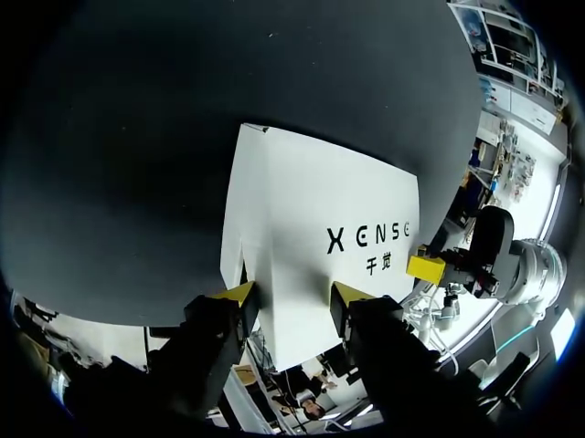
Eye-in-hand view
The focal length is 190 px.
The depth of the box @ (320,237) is 13.0 cm.
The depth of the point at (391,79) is 15.6 cm.
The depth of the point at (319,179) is 12.4 cm.
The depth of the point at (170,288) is 16.2 cm.
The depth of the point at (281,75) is 11.5 cm.
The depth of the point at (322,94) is 13.7 cm.
